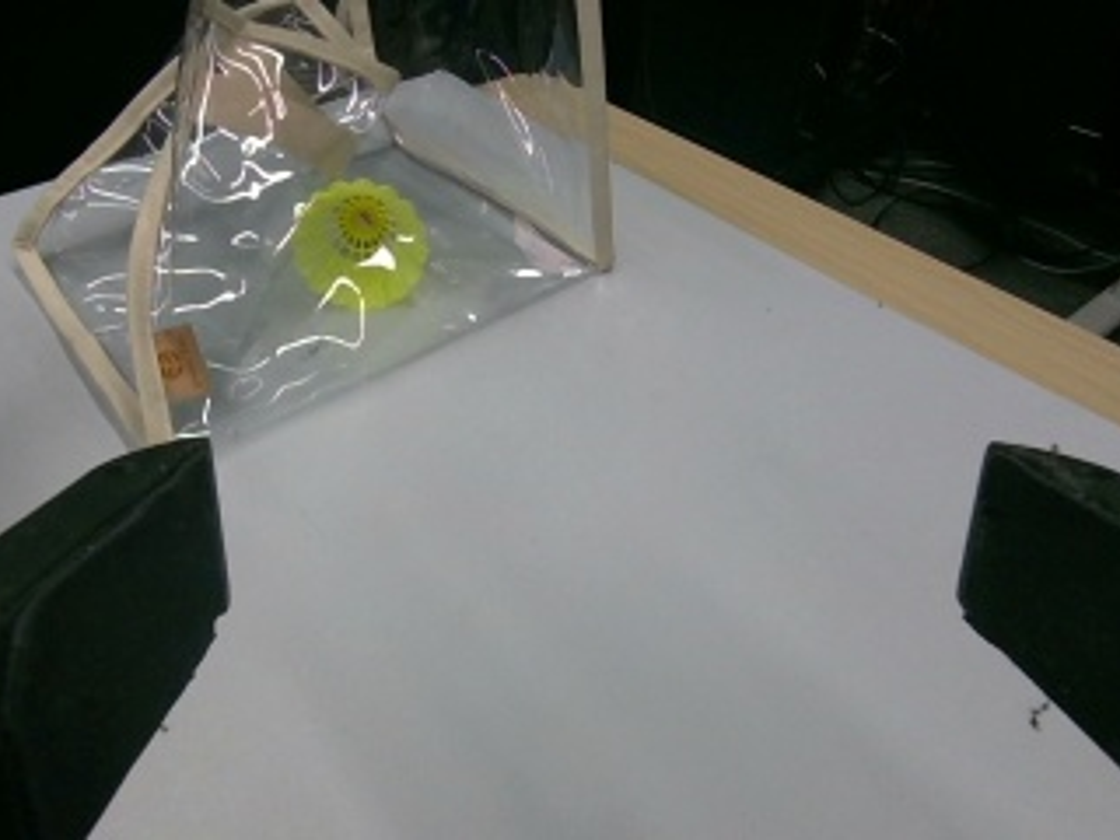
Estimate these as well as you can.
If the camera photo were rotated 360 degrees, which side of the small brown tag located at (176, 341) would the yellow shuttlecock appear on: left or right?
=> right
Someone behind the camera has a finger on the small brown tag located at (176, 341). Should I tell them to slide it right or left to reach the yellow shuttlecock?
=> right
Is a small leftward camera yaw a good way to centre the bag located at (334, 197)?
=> yes
